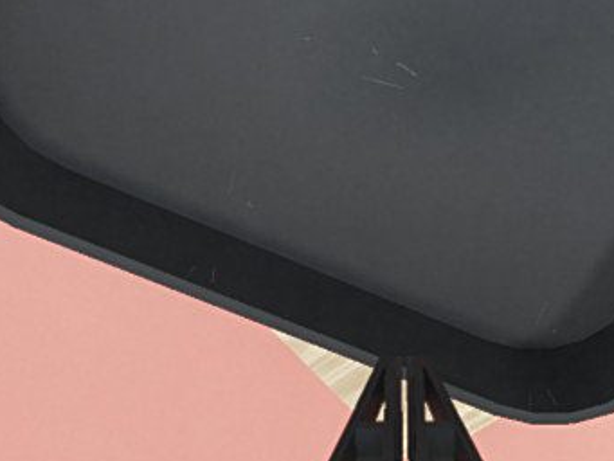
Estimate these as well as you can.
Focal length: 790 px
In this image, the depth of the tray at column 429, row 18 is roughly 267 millimeters.
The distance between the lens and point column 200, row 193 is 310 millimeters.
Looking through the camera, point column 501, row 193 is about 296 millimeters away.
